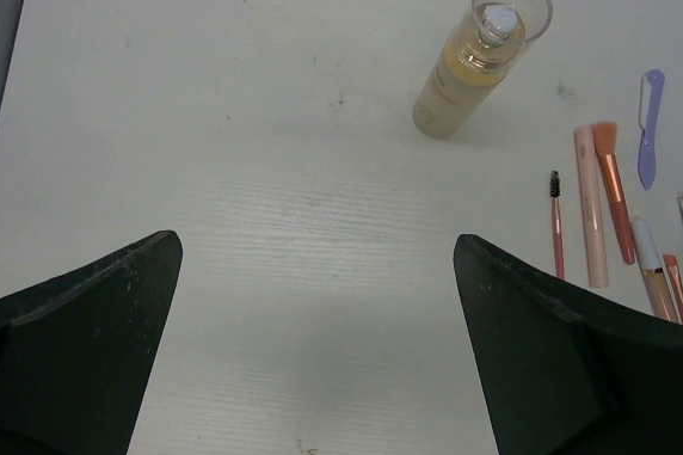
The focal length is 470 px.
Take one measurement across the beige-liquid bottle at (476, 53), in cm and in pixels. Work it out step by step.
True size ≈ 4.0 cm
Edges: (452, 32), (503, 77)
Size in the image = √((503 - 452)² + (77 - 32)²) = 68 px
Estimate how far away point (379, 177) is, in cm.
38.1
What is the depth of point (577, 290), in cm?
9.5
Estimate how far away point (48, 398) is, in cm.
8.2
